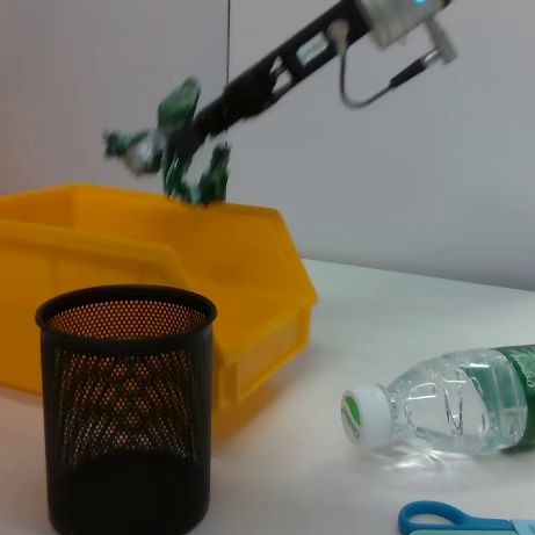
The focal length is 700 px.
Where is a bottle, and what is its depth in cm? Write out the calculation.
Position in the image: (485, 400)
Opposite edges: (479, 349), (492, 452)
Span in the image = √((492 - 479)² + (452 - 349)²) = 104 px
Actual span ≈ 5.8 cm
Distance from the camera = focal length × actual span / span in the image = 700 × 5.8 / 104 = 39.0 cm
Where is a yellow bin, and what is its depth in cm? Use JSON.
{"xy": [26, 248], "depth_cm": 42.5}
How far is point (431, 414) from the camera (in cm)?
38.5
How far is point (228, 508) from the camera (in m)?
0.356
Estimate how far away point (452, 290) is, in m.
0.743
